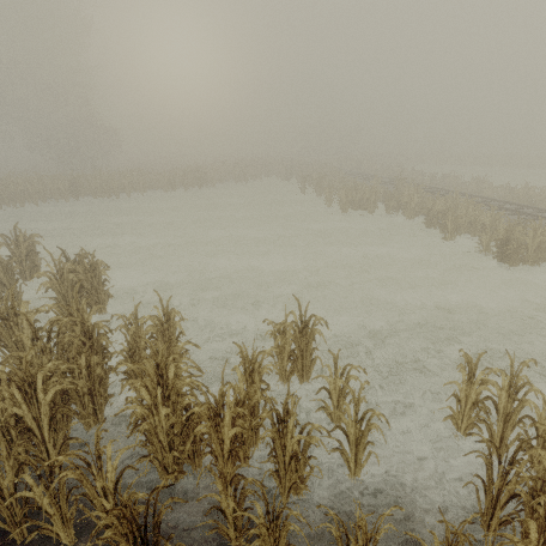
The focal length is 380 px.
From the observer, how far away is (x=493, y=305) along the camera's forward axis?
35.0 feet

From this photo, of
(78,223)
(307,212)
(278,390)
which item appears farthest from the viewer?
(307,212)

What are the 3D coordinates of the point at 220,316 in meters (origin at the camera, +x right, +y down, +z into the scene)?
(-1.39, 1.25, 10.76)

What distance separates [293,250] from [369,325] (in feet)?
25.1

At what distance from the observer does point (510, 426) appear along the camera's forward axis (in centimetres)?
487

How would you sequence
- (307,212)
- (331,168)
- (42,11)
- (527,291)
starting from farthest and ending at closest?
(42,11), (331,168), (307,212), (527,291)

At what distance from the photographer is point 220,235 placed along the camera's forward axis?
1987cm

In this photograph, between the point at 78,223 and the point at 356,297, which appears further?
the point at 78,223

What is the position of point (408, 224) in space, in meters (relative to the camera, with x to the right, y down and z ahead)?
(7.64, -2.65, 20.98)

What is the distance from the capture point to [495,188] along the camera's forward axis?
24.8m

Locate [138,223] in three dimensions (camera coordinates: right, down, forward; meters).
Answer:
(-7.31, -2.62, 22.69)

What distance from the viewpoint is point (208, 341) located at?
9355mm

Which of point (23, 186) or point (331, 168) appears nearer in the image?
point (23, 186)

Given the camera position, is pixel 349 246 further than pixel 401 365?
Yes

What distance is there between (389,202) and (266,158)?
25.2m

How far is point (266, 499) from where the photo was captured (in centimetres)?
345

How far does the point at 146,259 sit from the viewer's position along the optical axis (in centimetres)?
1627

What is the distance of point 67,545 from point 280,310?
288 inches

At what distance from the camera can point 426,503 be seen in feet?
15.1

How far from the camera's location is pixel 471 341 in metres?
8.69
